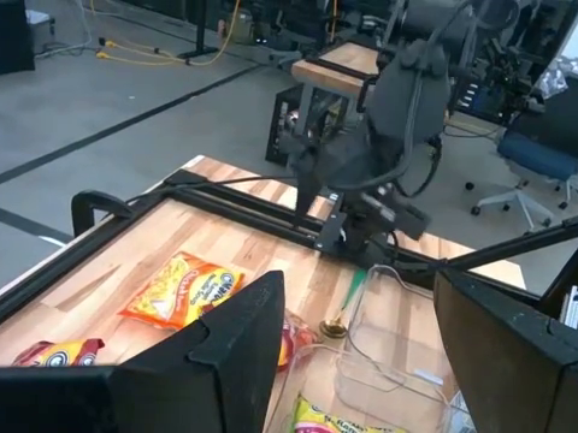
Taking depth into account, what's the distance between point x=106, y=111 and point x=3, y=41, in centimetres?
97.5 centimetres
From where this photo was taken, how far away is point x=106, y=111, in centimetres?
309.5 centimetres
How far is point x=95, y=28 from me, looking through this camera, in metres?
4.715 metres
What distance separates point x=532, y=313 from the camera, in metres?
0.072 metres
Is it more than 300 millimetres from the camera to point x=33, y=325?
Yes
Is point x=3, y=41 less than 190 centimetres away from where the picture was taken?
No
